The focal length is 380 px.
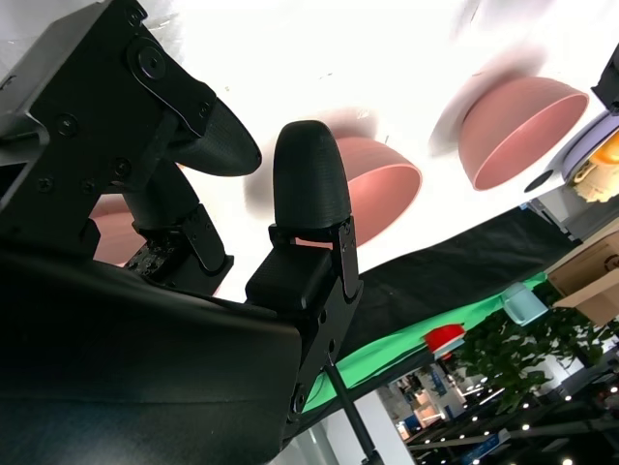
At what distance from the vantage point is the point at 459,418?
4731 mm

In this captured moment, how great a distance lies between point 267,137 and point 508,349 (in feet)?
12.41

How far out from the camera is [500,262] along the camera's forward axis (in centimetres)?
91.4

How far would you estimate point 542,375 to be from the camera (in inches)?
139.12

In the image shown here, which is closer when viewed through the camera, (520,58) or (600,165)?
(520,58)

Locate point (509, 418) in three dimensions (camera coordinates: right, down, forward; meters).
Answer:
(2.304, 2.145, 4.414)

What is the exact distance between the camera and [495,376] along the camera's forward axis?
11.322 ft

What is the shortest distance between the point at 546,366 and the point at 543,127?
434.0cm

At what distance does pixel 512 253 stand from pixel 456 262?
0.489ft

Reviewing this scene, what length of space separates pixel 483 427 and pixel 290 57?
17.690ft

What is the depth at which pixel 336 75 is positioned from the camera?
0.26 metres

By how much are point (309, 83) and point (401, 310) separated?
0.68m

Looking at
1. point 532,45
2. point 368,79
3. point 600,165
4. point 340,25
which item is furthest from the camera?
point 600,165

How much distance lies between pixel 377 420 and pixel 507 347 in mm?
2015

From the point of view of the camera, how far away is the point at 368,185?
351 mm

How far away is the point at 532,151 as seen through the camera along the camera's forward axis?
383 mm

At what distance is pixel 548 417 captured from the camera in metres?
4.18

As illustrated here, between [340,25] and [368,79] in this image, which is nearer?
[340,25]

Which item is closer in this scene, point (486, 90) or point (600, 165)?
point (486, 90)

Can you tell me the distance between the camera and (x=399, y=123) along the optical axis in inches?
13.32

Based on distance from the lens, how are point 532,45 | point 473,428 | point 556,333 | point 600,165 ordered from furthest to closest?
point 473,428, point 556,333, point 600,165, point 532,45

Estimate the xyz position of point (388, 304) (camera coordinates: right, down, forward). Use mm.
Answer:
(170, 154, 854)

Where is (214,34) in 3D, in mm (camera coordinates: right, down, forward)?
(-50, -103, 194)
